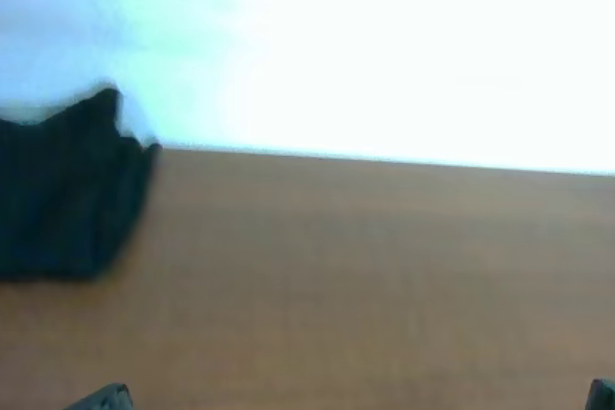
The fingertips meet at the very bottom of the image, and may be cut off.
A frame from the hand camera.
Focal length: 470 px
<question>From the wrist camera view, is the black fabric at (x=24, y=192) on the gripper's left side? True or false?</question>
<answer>true</answer>
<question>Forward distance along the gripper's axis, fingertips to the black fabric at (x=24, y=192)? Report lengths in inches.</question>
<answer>roughly 11.6 inches</answer>
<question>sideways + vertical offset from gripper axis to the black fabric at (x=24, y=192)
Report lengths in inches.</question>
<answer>11.2 inches left and 2.3 inches down</answer>
